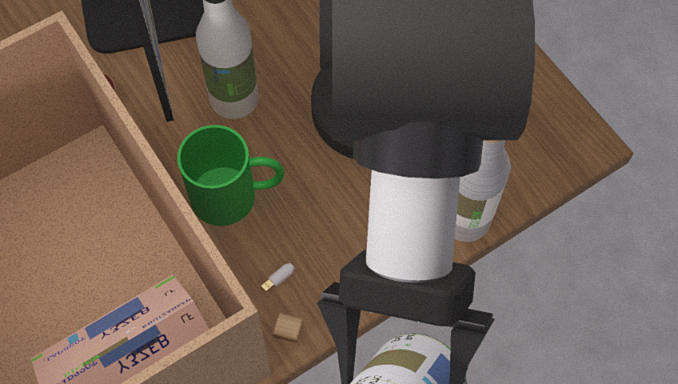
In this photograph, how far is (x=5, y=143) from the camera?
111.4 cm

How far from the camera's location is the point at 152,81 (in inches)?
48.31

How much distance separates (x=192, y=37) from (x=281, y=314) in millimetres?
388

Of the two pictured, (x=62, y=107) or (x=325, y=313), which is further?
(x=62, y=107)

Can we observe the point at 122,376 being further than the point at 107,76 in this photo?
No

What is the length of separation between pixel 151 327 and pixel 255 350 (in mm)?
114

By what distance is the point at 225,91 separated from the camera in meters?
1.147

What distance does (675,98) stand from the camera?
6.939ft

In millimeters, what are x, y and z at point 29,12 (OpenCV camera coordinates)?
(-395, -229, 1269)

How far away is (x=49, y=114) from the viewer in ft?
3.669

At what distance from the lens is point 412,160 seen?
0.608 metres

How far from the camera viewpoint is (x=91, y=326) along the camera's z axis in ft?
3.463

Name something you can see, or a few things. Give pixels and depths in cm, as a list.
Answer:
- plug (278, 277): 110.8 cm
- mug (219, 166): 116.8 cm

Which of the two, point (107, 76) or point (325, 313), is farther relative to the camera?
point (107, 76)

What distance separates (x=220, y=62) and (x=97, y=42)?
0.231 m

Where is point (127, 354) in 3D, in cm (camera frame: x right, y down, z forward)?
(-21.2, 16.2, 99.5)

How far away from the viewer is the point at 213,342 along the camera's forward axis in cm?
87.1

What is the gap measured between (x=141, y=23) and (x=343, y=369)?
40.4 centimetres
